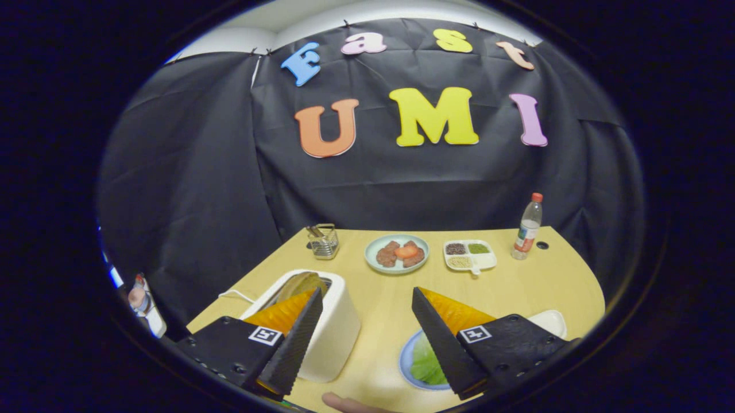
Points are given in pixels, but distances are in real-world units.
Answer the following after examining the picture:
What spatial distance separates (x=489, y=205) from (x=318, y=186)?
80.6 cm

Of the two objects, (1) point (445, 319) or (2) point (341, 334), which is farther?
(2) point (341, 334)

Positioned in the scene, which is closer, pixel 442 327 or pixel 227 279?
pixel 442 327

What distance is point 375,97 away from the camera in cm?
66.8

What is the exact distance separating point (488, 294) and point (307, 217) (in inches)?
35.09

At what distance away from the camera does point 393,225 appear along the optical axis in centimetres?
85.0

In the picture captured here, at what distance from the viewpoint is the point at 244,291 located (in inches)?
15.79

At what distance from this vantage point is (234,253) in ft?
2.40

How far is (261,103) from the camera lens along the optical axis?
0.70 meters

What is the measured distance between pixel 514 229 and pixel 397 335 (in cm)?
67.0

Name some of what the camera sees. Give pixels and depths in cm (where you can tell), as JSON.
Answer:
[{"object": "round plate", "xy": [397, 253], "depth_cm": 54.7}, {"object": "light blue plate", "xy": [406, 360]}, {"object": "clear bottle", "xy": [527, 227]}, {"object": "pale wooden table", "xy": [534, 281]}, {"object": "small wire holder", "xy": [323, 241]}, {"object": "white toaster", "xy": [330, 332], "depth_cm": 18.0}]

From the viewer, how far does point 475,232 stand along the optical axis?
2.128 ft

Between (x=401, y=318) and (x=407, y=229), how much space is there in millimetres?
549

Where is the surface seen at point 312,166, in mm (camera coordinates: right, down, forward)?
(-288, -240, 833)

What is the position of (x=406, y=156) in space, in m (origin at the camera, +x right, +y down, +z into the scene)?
(0.142, -0.259, 0.737)

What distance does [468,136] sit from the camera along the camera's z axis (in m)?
0.65

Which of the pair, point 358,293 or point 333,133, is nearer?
point 358,293

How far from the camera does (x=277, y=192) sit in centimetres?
92.0
